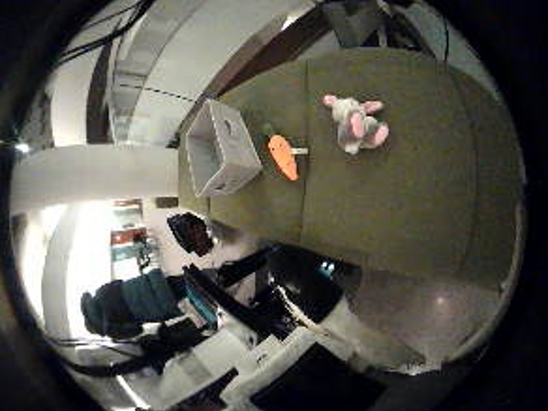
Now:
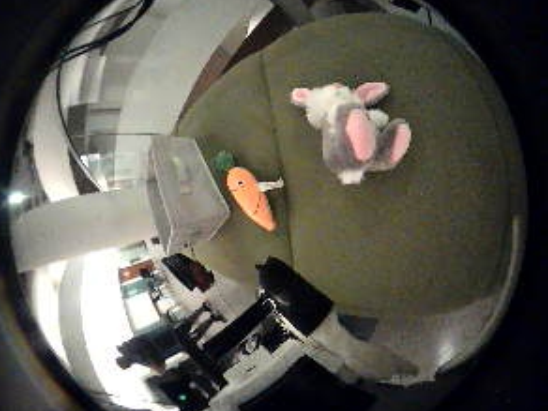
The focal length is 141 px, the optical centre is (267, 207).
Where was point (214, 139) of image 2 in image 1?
[259, 114]
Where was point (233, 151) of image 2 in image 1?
[274, 124]
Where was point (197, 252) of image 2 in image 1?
[214, 207]
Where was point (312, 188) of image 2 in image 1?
[326, 157]
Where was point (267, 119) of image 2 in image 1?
[304, 109]
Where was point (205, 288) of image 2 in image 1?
[203, 252]
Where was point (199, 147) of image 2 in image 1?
[243, 118]
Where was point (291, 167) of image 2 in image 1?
[315, 142]
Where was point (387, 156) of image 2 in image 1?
[371, 139]
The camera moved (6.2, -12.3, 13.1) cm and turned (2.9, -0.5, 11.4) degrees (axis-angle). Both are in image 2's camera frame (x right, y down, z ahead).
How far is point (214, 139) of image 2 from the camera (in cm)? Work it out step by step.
Same point in image 1: (259, 114)
Lens distortion: too large to triangulate
Depth ≈ 40.4 cm
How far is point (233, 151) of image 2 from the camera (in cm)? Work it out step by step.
Same point in image 1: (274, 124)
Lens distortion: too large to triangulate
Depth ≈ 36.4 cm
